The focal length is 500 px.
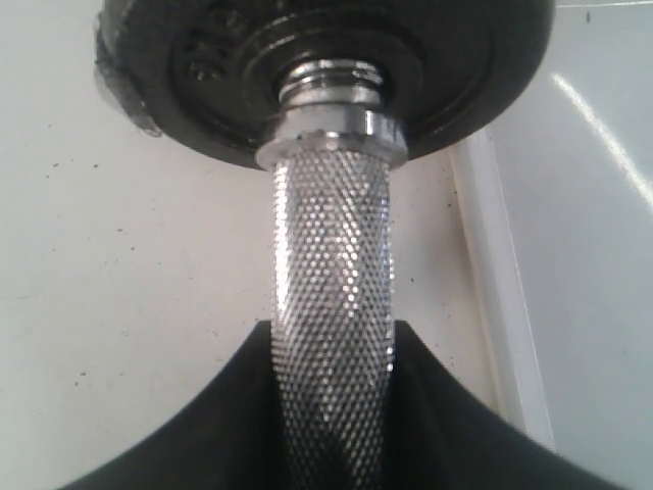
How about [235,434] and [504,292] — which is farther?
[504,292]

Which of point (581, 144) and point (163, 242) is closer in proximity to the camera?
point (163, 242)

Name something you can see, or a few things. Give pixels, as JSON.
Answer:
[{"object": "disc", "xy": [205, 92]}]

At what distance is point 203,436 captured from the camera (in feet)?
0.226

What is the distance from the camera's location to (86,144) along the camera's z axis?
0.159 meters

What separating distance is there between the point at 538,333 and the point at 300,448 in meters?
0.123

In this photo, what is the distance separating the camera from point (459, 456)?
2.53 inches

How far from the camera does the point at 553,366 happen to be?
178 millimetres

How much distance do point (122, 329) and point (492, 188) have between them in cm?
13.7

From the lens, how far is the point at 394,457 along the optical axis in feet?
0.294

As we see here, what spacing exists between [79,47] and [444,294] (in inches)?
5.78

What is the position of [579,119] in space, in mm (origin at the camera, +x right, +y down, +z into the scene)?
(104, -42, 207)

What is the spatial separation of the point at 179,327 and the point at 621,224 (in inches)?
6.72

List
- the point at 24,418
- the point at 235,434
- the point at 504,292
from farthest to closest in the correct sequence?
1. the point at 504,292
2. the point at 24,418
3. the point at 235,434

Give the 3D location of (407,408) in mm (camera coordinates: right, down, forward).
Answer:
(14, 30, 83)

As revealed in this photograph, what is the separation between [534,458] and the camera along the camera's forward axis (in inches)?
2.50

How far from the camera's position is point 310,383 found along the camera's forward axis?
8.5 centimetres

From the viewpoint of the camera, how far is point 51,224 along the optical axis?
152 mm
